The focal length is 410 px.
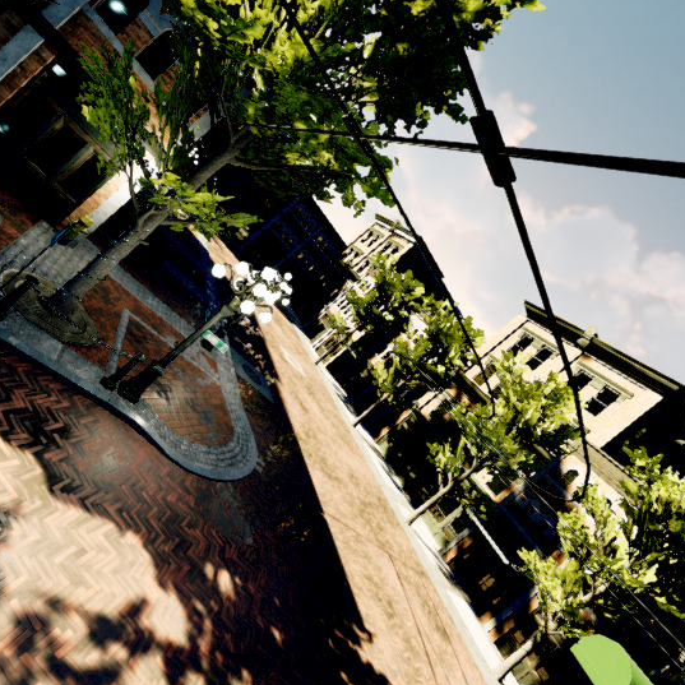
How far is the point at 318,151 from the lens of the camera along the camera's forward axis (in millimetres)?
7538

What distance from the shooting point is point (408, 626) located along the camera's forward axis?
11411 mm

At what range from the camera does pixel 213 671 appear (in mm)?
5288

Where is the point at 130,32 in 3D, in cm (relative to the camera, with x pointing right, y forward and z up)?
(-457, 953, 671)

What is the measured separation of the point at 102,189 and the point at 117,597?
369 inches

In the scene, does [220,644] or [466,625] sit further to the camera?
[466,625]

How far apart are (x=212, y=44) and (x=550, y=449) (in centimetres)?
2043

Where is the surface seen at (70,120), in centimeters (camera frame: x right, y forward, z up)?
(-616, 996, 502)

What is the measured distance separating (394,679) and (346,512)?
557 cm

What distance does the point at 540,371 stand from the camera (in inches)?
995

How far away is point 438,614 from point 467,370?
17.3 meters

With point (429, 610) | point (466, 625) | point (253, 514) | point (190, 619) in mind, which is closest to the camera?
point (190, 619)

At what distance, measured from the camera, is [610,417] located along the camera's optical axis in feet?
69.0

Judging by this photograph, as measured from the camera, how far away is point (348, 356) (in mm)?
35775

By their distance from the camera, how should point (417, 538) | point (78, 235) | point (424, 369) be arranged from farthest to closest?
point (424, 369) > point (417, 538) > point (78, 235)

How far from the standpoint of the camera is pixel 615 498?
58.6 ft

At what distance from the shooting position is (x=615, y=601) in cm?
1342

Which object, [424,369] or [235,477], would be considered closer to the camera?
[235,477]

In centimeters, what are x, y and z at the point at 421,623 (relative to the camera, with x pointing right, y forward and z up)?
(254, 1240, -896)

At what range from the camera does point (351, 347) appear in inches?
1392

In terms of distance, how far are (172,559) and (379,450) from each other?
23185 mm

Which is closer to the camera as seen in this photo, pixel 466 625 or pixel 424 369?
pixel 466 625

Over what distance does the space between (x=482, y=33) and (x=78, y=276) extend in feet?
28.8
